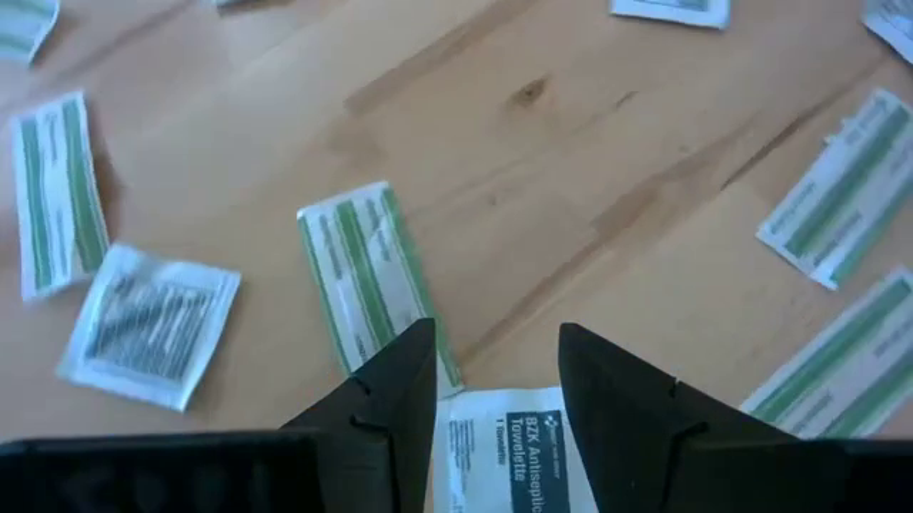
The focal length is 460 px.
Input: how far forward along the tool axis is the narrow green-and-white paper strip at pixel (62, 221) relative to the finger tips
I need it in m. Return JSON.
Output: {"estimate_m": 0.085}
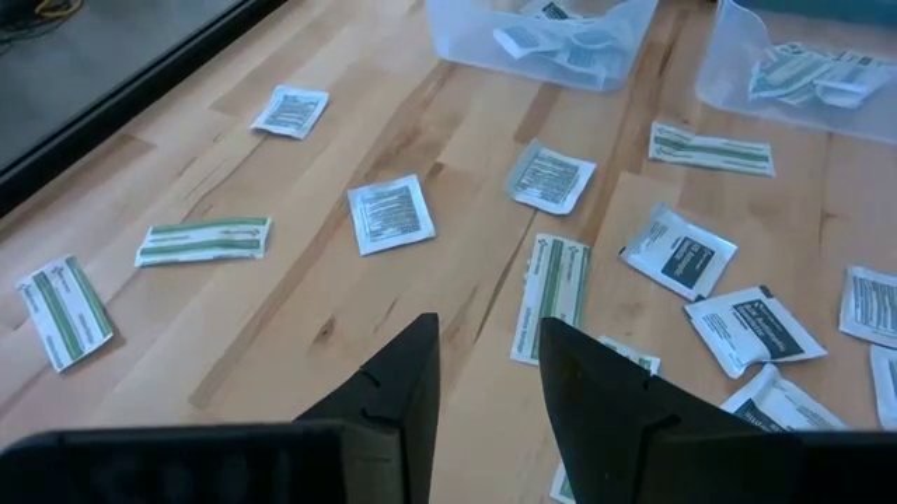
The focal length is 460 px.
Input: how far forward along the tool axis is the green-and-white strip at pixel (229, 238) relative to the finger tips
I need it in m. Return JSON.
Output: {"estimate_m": 0.198}
